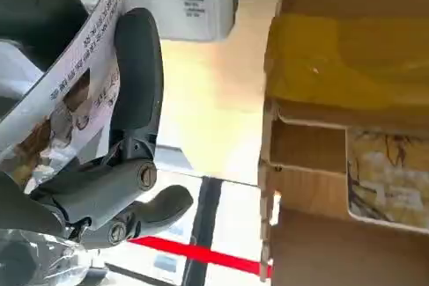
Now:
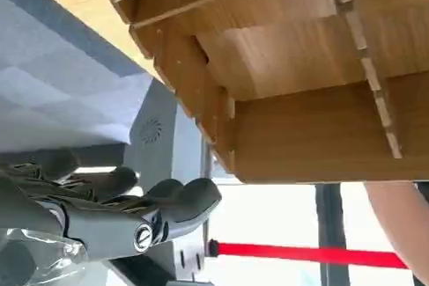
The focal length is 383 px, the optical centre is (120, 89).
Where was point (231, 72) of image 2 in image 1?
[295, 191]
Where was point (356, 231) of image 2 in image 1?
[222, 235]
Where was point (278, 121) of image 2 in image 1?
[326, 251]
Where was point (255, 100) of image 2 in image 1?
[303, 219]
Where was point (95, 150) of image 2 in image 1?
[4, 108]
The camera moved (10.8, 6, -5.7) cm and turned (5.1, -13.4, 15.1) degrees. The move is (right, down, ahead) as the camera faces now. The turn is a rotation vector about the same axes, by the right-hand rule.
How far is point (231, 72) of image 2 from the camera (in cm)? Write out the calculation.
In image 1: (295, 191)
Lens distortion: small
Without the rotation = (295, 191) rotated by (-5.1, 13.4, -15.1) degrees = (456, 176)
Parallax in x = 456 - 231 = 225 px
Pixels from centre = 456 - 120 = 336 px
Depth = (focal length × move right - pixels from centre × move ahead) / parallax = (383 × 10.8 - 336 × (-5.7)) / 225 = (4136.4 - (-1915.2)) / 225 = 6051.6 / 225 = 26.9 cm
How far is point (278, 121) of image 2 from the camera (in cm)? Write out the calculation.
In image 1: (326, 251)
Lens distortion: small
Without the rotation = (326, 251) rotated by (-5.1, 13.4, -15.1) degrees = (526, 241)
Parallax in x = 526 - 278 = 248 px
Pixels from centre = 526 - 120 = 406 px
Depth = (focal length × move right - pixels from centre × move ahead) / parallax = (383 × 10.8 - 406 × (-5.7)) / 248 = (4136.4 - (-2314.2)) / 248 = 6450.6 / 248 = 26.0 cm
